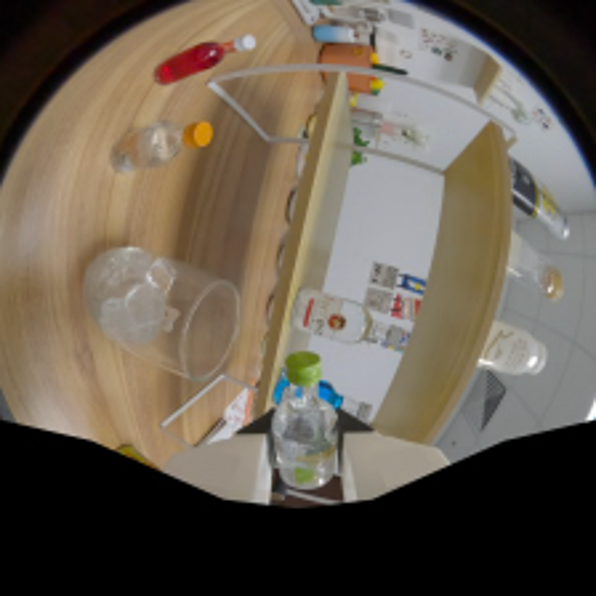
The picture puts the orange cap at x=198, y=134 at a depth of 4.1 in.
In this image, the depth of point x=294, y=158 is roughly 19.7 in.
Between point x=294, y=158 and the orange cap at x=198, y=134, the distance is 18.5 in.
